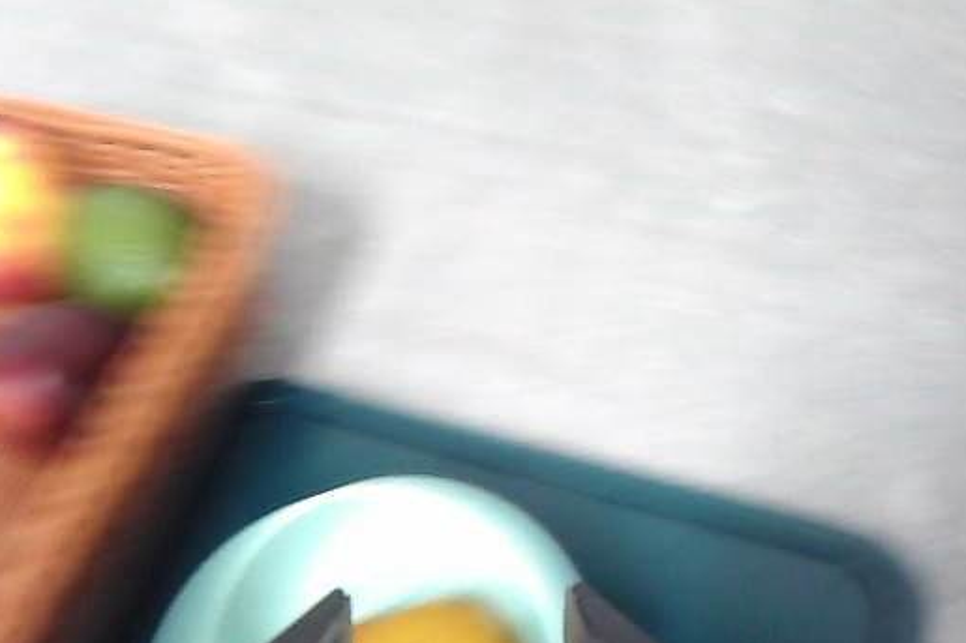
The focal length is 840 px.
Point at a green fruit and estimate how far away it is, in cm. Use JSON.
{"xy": [128, 244], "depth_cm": 31.6}
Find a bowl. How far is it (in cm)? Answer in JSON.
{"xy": [394, 540], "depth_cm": 27.6}
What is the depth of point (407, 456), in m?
0.33
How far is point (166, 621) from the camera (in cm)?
31.6
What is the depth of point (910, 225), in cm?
33.4
